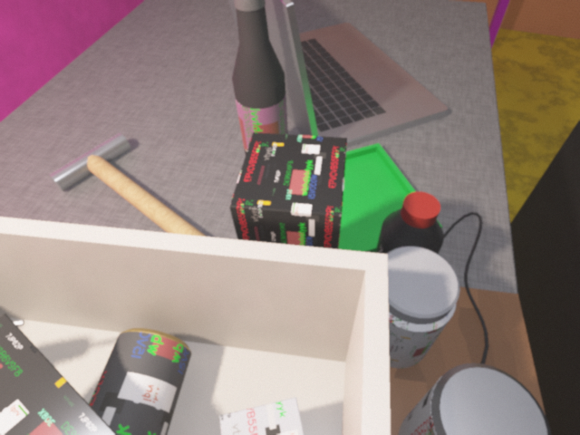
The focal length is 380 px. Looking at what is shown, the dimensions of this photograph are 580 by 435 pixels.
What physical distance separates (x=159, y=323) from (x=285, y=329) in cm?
12.1

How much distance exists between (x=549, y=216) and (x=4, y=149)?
1254 mm

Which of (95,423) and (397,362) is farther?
(397,362)

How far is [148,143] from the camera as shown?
579 mm

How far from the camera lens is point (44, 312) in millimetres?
372

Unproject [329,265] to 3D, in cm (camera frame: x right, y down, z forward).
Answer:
(2.4, 3.0, 23.3)

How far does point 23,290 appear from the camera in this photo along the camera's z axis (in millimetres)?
336

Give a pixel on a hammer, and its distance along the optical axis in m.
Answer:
[120, 184], 0.491 m

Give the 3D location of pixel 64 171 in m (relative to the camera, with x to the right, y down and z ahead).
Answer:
(-0.302, -0.061, 0.510)

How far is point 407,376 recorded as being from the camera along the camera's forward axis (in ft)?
1.15

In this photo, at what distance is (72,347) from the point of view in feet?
1.24

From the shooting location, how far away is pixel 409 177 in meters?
0.51

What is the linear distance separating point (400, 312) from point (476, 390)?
0.221 ft

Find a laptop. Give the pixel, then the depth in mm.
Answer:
(343, 81), 644 mm

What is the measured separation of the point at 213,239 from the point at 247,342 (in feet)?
0.48

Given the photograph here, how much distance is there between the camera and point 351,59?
0.69 meters

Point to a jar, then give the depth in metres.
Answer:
[418,302], 0.278 metres

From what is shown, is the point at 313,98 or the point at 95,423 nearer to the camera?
the point at 95,423

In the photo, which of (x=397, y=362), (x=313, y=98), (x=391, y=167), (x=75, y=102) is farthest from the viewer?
(x=75, y=102)

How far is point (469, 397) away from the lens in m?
0.23
